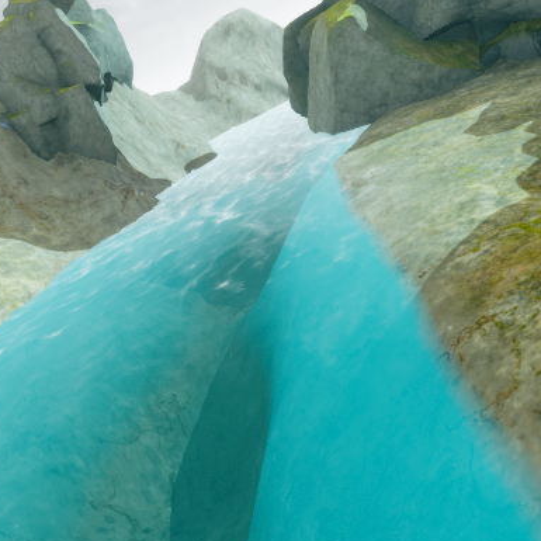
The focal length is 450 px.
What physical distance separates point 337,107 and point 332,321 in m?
16.0

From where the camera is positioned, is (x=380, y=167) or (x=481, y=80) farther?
(x=481, y=80)

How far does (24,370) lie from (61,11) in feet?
80.7

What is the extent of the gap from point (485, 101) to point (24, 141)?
2393cm

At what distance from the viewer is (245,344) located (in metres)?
17.4

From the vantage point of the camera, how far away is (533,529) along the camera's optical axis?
4.75 m

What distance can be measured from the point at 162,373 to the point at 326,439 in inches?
415

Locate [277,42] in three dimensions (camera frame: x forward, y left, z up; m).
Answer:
(59.42, -0.78, 30.95)

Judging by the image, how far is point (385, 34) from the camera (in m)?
21.5

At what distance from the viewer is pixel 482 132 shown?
13.9 metres

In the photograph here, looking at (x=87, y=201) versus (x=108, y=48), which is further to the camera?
(x=108, y=48)

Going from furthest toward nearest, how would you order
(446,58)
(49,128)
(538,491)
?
(49,128)
(446,58)
(538,491)

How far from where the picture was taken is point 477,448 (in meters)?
5.63

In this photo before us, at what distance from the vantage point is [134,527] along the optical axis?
13.1m

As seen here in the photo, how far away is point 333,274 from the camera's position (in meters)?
11.2

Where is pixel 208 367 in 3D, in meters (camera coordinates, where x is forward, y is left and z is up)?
(17.88, 2.53, -3.76)

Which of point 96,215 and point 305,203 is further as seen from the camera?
point 96,215

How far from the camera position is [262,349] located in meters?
16.1

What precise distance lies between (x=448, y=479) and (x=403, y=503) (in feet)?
2.36

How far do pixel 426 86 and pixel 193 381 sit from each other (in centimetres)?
1669

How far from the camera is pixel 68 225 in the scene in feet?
75.9

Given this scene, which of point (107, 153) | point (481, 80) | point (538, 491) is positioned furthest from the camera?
point (107, 153)

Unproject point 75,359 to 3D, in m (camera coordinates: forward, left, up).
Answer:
(15.70, 7.10, -3.19)
